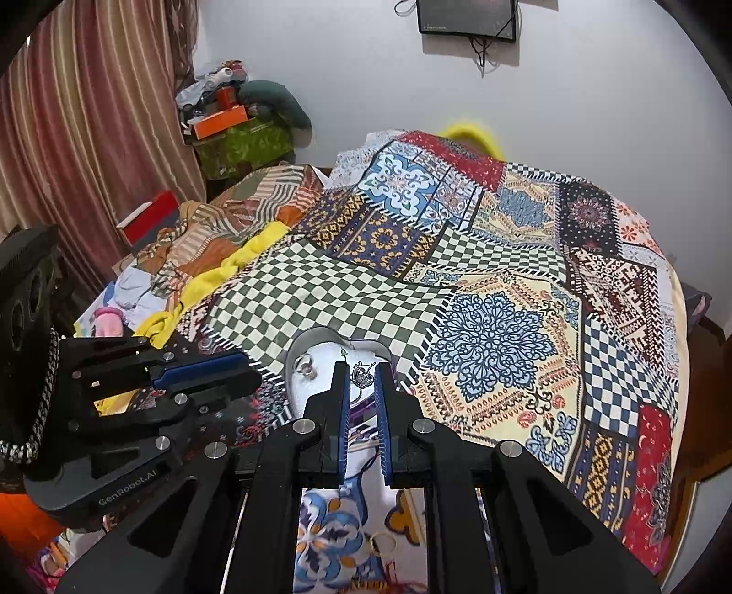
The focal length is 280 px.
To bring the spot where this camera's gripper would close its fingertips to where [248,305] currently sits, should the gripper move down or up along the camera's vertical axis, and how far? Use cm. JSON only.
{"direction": "up", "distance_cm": 3.3}

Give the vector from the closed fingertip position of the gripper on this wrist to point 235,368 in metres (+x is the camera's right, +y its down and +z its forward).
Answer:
(-0.070, 0.001, 0.019)

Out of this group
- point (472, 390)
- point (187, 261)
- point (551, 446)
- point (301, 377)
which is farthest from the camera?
point (187, 261)

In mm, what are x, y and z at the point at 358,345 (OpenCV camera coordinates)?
(2, 40, 260)

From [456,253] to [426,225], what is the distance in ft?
0.223

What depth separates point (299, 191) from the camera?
0.896m

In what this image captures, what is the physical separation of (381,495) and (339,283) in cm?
24.9

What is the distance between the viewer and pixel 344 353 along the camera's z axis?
0.265m

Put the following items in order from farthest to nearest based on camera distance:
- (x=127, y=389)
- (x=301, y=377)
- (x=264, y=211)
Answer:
(x=264, y=211) → (x=301, y=377) → (x=127, y=389)

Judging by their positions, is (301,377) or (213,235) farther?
(213,235)

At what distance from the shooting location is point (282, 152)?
1.487 m

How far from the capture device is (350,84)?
1.104 meters

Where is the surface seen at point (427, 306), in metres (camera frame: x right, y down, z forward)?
(0.078, 0.004, 0.302)

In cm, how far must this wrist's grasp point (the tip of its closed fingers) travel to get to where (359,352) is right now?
13.4

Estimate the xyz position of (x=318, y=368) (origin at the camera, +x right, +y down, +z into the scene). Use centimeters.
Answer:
(-3.5, 6.0, 25.5)

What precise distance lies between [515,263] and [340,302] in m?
0.249

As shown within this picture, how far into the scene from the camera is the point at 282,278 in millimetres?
352

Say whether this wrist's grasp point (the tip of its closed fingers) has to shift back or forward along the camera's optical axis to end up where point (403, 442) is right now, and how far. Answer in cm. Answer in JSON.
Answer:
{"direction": "back", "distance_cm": 5.4}

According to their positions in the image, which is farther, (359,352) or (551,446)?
(359,352)

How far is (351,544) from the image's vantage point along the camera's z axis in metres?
0.135

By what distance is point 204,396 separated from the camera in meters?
0.122

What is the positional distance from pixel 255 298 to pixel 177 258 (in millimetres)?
564

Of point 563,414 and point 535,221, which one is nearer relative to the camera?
point 563,414

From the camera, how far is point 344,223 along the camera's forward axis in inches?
16.65

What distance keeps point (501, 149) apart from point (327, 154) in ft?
3.217

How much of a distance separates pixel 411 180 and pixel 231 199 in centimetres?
79.1

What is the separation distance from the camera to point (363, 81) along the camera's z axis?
1068 millimetres
